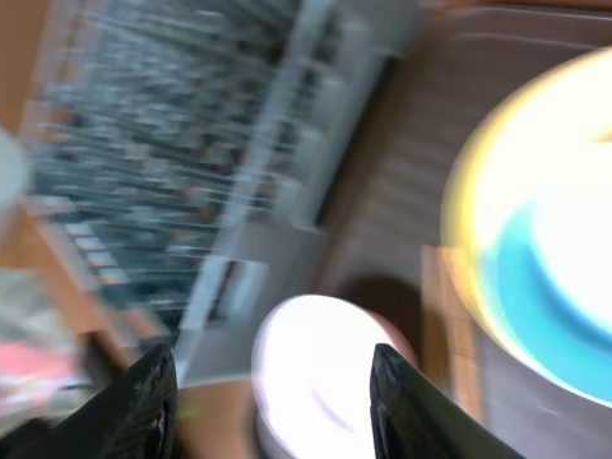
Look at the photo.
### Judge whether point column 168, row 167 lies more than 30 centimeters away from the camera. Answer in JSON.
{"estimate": true}

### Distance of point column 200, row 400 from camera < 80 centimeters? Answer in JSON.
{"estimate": true}

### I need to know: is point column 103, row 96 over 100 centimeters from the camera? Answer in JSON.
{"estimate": false}

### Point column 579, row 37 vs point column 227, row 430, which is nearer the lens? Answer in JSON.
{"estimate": "point column 579, row 37"}

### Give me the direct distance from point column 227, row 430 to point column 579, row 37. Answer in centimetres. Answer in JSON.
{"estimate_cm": 42.6}

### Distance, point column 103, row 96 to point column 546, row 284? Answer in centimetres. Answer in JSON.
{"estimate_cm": 60.7}

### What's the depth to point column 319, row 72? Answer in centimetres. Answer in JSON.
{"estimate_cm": 28.6}

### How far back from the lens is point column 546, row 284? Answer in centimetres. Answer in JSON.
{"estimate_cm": 25.5}

